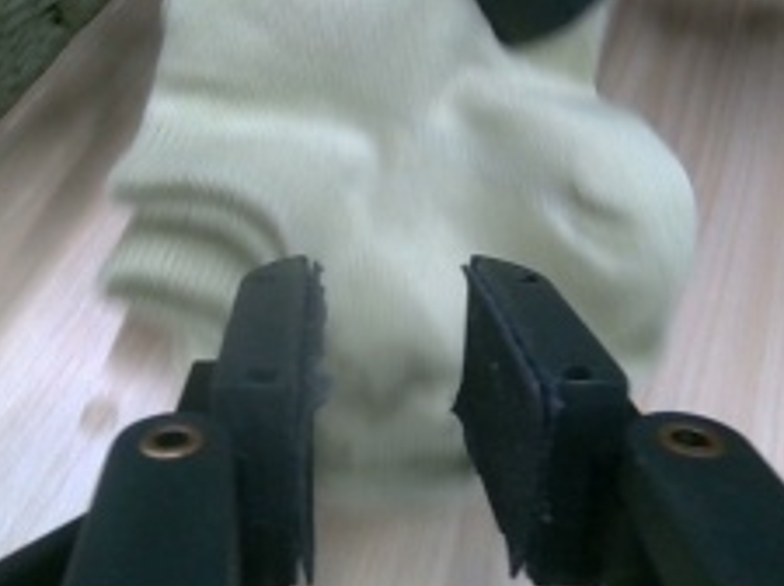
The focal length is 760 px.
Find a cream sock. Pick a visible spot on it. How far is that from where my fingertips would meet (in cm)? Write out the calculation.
Where the fingertips would meet: pixel (382, 322), depth ≈ 11.4 cm
Cream sock: pixel (381, 144), depth ≈ 10.8 cm
Forward = object depth - fingertip depth = 10.8 - 11.4 = -0.6 cm
Right of the fingertips ≈ -0.1 cm
Down from the fingertips ≈ -2.6 cm
Straight-line distance = √(forward² + right² + down²) = √((-0.6)² + (-0.1)² + (-2.6)²) = 2.7 cm
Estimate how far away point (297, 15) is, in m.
0.105
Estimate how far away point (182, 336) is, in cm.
12.8
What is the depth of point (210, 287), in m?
0.110
